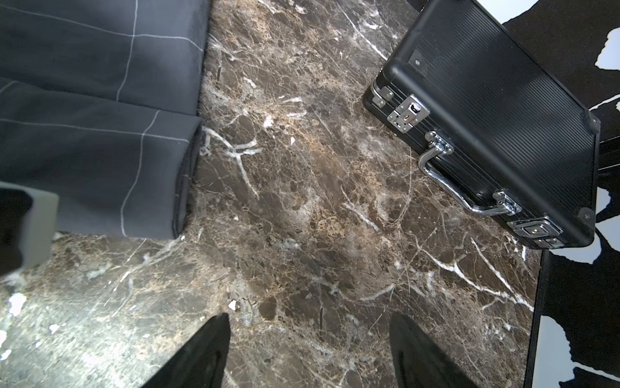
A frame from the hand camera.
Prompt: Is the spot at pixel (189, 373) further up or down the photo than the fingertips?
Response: Down.

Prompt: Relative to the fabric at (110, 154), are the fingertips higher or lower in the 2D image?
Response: Lower.

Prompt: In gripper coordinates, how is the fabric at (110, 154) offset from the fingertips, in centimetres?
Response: Left by 16.4 centimetres / up by 3.8 centimetres / forward by 11.2 centimetres.

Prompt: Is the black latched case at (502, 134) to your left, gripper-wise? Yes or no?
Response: No.

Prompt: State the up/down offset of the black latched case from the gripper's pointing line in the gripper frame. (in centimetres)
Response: Up by 4.0 centimetres.

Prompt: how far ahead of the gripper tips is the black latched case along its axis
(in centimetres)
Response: Approx. 18.5 centimetres.

